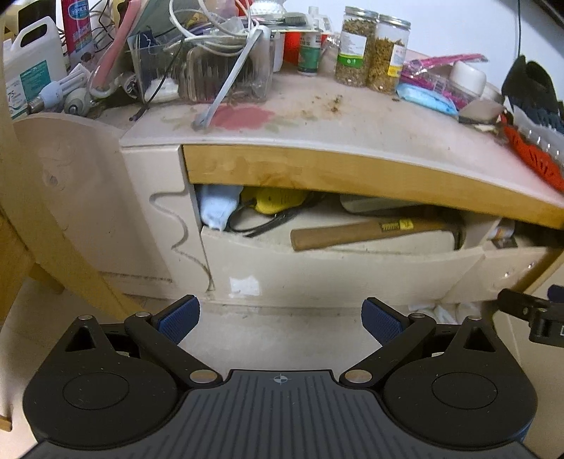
The scene depth at the pale blue cloth at column 217, row 208 is 33cm.
The scene depth at the spot at column 181, row 254 is 36cm.
The scene depth at the open cream drawer at column 317, row 275 is 39cm.
The scene depth at the grey flat box at column 377, row 205 is 39cm.
The scene depth at the wooden-handled hammer at column 367, row 231 is 36cm.
The scene depth at the spot at column 203, row 45 is 23cm.
When the spot at column 431, row 73 and the spot at column 245, row 16 are compared by distance to the camera, the closer is the spot at column 245, row 16.
